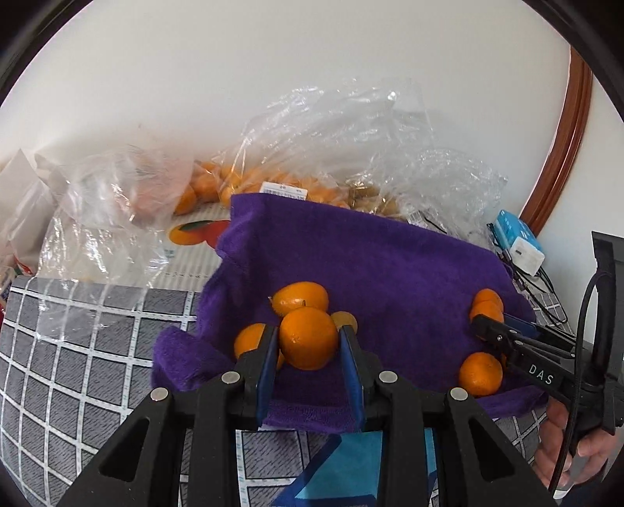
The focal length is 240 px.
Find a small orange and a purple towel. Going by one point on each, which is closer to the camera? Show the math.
Small orange: pixel (308, 333), depth ≈ 10.7 cm
Purple towel: pixel (408, 282), depth ≈ 23.8 cm
Depths: 10.7 < 23.8
Closer: small orange
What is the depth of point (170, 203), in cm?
19.6
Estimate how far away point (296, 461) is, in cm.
11.4
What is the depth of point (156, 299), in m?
0.167
